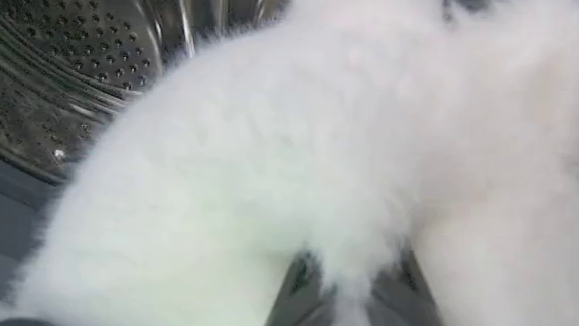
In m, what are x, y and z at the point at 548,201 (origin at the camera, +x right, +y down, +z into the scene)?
(0.058, 0.009, 0.104)

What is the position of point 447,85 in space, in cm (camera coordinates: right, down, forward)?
(3.4, -1.7, 10.3)

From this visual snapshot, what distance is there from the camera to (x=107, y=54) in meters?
0.565

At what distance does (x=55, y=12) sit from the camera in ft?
1.758

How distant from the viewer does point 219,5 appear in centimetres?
56.1

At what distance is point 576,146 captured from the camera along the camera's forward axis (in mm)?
110

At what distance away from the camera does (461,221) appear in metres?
0.097

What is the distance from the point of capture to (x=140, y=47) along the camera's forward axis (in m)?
0.569

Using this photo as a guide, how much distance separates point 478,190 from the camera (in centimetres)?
10.0

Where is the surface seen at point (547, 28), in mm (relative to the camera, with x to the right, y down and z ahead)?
(61, -32, 112)

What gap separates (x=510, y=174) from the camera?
10.3 centimetres

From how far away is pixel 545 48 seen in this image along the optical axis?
0.110m
